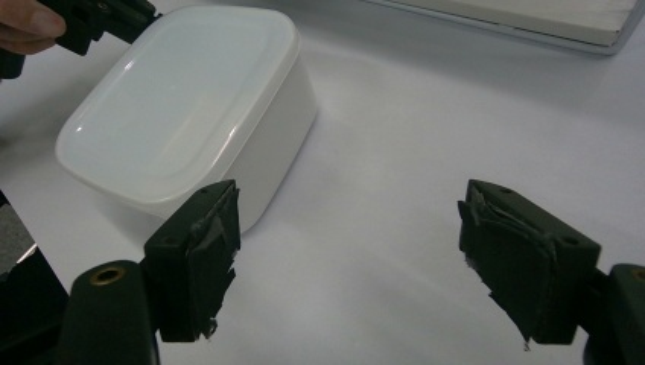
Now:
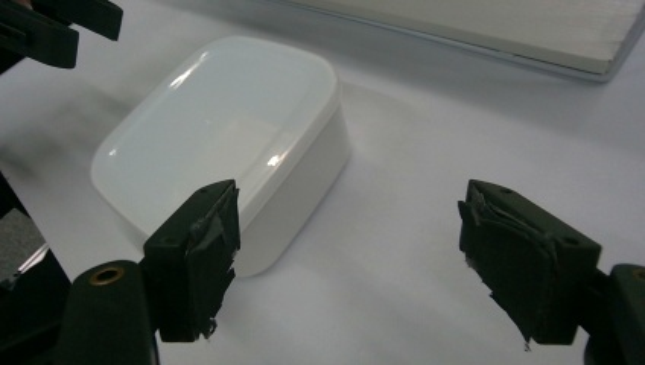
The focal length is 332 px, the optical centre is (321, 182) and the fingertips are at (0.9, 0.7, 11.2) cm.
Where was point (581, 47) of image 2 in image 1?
[587, 18]
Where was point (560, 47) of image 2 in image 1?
[563, 18]
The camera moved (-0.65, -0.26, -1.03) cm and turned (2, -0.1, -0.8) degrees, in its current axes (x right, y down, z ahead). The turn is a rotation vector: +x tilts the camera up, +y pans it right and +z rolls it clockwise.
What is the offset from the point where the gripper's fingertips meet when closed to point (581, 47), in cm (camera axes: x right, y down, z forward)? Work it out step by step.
Same point in image 1: (587, 18)
Lens distortion: small, but the shift is too small to rely on once the turn is undone
Depth ≈ 19.6 cm
Right of the camera ≈ 15.5 cm
Down from the camera ≈ -8.0 cm
Offset = (right, down, depth) − fingertips = (15.5, -8.0, 19.6) − (0.9, 0.7, 11.2) = (14.6, -8.7, 8.4) cm
Is that point where the fingertips would close? no
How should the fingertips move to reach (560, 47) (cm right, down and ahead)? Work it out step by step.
Same point in image 1: (563, 18)
Lens distortion: small
With the camera's turn undone = (563, 18) rotated by (-2, 0.1, 0.8) degrees = (562, 35)
Disparity in y = 35 − 47 = -12 px
Pixels from centre = 35 − 182 = -147 px
Depth = (focal length × move down − pixels from centre × move ahead) ÷ disparity = (332 × (-0.26) − (-147) × (-1.03)) ÷ (-12) = (-86.32 − 151.41) ÷ (-12) = -237.73 ÷ (-12) = 19.8 cm
Right of the camera ≈ 14.4 cm
Down from the camera ≈ -8.1 cm
Offset = (right, down, depth) − fingertips = (14.4, -8.1, 19.8) − (0.9, 0.7, 11.2) = (13.5, -8.8, 8.6) cm
Is that point where the fingertips would close? no
